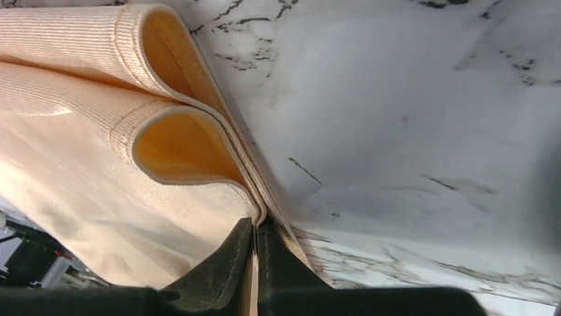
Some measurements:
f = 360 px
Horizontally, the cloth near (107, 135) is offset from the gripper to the left.
